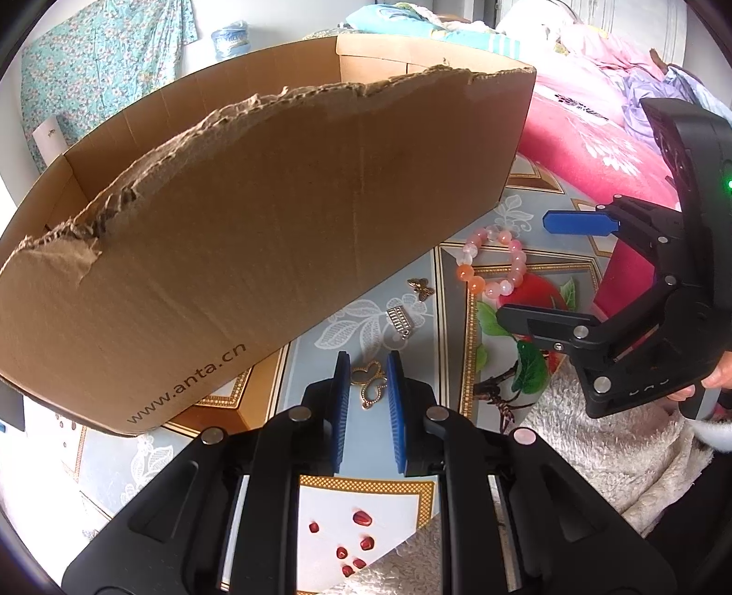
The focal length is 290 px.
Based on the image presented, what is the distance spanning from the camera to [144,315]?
71mm

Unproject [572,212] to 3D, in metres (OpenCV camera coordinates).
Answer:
(0.150, -0.061, 0.160)

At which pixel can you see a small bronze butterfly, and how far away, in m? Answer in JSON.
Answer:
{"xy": [421, 289], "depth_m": 0.158}

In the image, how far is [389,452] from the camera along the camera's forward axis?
0.111 meters

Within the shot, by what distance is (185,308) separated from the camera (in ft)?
0.269

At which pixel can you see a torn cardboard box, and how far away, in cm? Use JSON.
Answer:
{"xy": [256, 245], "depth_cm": 8.6}

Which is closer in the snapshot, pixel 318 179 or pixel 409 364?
pixel 318 179

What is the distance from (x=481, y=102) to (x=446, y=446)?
0.138 meters

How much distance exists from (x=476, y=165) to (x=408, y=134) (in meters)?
0.066

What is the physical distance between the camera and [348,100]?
2.65 inches

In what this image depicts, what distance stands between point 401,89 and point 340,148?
3.0 cm

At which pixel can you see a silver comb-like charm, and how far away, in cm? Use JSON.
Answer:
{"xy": [400, 321], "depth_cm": 14.7}

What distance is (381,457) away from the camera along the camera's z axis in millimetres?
110

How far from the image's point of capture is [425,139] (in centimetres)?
9.9

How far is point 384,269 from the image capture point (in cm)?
15.2

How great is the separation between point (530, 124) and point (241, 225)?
0.371 meters

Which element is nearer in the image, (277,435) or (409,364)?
(277,435)

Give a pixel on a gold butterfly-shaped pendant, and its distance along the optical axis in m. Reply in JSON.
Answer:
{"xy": [369, 384], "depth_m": 0.129}

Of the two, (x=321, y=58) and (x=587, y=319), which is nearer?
(x=587, y=319)

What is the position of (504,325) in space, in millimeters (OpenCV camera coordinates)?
(73, 15, 138)

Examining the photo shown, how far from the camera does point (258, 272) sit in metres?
0.095
